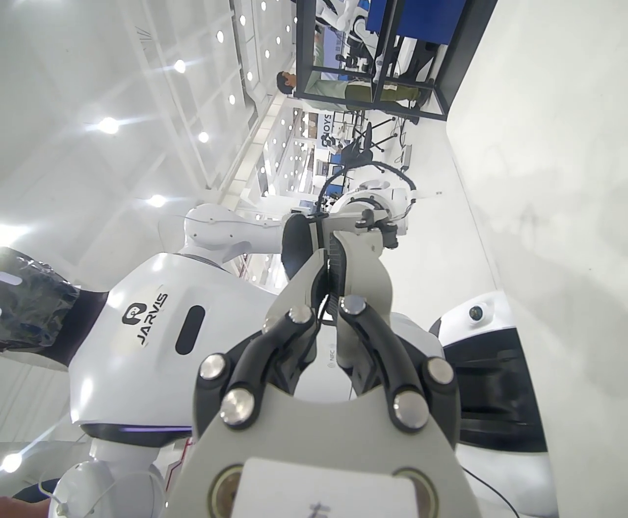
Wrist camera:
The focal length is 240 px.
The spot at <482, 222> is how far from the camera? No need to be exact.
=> 33 cm
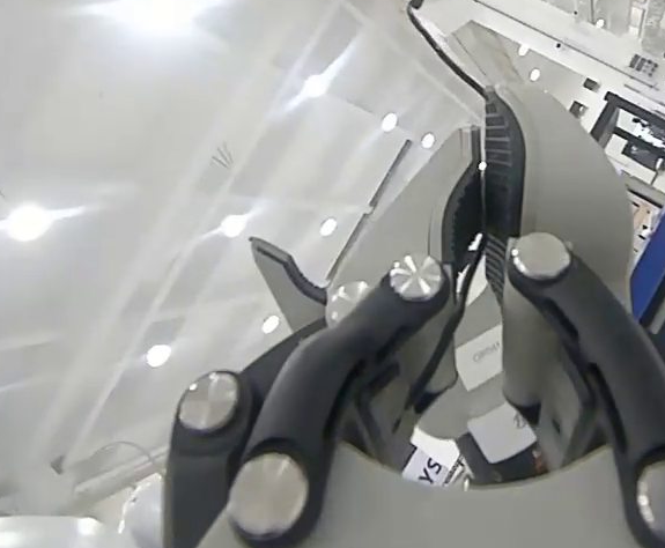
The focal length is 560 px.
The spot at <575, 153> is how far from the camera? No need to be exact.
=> 10 cm
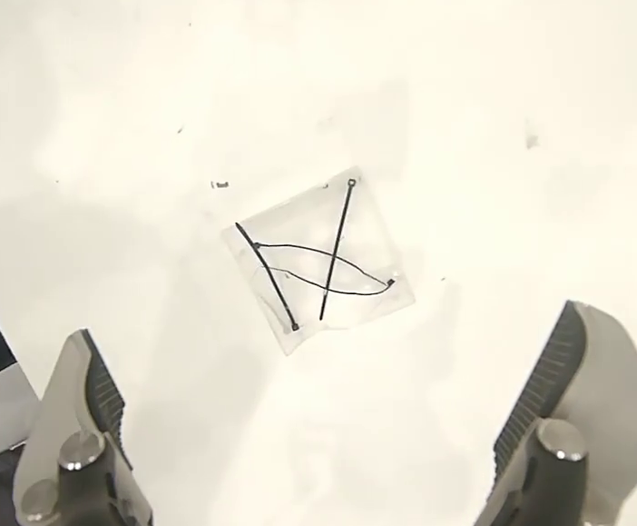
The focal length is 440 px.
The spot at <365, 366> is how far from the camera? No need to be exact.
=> 32 cm
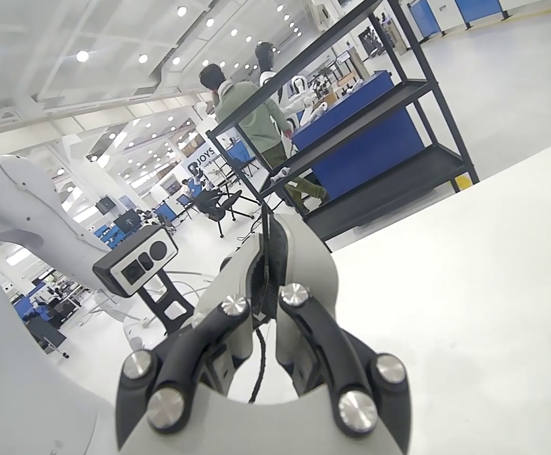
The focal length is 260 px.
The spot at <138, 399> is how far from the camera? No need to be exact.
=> 6 cm
